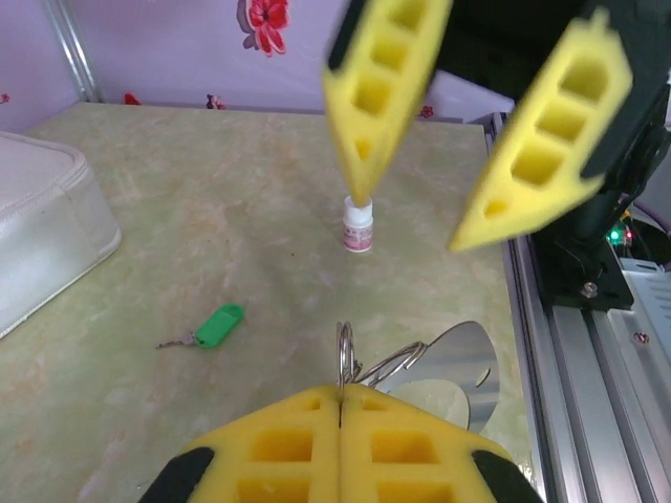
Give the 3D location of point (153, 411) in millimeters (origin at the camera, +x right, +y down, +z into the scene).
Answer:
(-123, 108, 276)

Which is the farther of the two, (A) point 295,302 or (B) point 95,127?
(B) point 95,127

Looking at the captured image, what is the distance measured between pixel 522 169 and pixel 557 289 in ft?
0.886

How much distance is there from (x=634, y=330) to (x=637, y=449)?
10.0 centimetres

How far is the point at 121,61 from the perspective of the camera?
73.5cm

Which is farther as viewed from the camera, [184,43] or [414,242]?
[184,43]

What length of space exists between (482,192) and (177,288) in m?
0.317

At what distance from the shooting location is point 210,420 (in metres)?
0.270

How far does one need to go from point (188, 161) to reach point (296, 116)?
0.653 ft

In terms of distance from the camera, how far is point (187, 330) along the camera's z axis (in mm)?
330

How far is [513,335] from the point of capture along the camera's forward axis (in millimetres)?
317

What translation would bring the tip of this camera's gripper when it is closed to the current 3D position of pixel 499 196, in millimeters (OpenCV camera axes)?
(42, -44, 13)

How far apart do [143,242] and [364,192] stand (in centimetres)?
36.5

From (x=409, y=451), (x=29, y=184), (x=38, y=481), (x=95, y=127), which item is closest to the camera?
(x=409, y=451)

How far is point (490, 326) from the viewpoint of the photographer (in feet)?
1.065

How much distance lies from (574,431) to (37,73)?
2.853 feet

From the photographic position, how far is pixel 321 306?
346 millimetres

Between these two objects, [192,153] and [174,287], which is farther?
[192,153]

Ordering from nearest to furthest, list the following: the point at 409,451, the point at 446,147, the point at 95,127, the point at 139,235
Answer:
the point at 409,451 < the point at 139,235 < the point at 446,147 < the point at 95,127

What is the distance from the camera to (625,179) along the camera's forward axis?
315 mm

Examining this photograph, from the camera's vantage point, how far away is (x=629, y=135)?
0.332ft

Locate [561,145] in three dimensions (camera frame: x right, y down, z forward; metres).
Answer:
(0.057, -0.027, 0.104)

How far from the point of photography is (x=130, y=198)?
0.484 metres

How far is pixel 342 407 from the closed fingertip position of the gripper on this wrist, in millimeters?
17

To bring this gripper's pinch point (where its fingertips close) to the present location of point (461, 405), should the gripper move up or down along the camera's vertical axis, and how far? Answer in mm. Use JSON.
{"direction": "down", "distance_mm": 73}

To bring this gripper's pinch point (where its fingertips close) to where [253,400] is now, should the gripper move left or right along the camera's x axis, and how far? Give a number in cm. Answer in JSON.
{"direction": "left", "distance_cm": 5.7}

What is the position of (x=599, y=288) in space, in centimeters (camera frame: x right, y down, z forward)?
(22.0, 3.1, 34.0)
